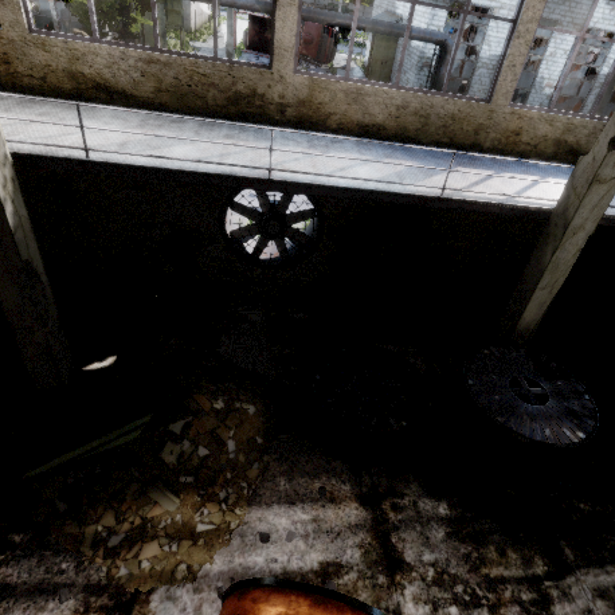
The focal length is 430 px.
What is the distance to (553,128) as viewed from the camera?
26.8ft

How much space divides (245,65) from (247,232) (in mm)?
3188

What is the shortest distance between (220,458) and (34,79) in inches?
269

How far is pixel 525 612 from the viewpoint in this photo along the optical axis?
5.63 meters

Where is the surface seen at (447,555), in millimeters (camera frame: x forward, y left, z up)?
(6156, -2083, -3632)

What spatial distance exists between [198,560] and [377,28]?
2510 cm

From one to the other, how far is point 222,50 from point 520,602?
1783 inches

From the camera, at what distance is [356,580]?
19.1ft

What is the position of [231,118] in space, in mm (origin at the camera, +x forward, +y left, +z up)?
(7890, 1325, 3408)

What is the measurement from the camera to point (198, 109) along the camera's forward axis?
7778 mm

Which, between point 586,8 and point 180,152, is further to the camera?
point 586,8

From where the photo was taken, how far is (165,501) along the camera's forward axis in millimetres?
6296

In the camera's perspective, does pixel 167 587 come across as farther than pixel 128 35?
No

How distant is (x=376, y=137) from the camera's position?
26.8 ft

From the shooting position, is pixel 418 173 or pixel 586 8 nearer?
pixel 418 173

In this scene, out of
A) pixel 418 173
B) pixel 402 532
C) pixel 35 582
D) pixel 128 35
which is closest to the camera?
pixel 35 582

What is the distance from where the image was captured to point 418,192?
632 cm

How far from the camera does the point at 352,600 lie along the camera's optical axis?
12.5 ft

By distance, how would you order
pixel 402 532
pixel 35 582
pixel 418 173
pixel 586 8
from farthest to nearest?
pixel 586 8, pixel 418 173, pixel 402 532, pixel 35 582

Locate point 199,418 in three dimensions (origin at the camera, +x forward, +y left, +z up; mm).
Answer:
(6916, 1655, -1736)

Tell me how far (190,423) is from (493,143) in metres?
7.67

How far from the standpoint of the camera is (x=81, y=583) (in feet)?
18.4

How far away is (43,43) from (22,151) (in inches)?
103
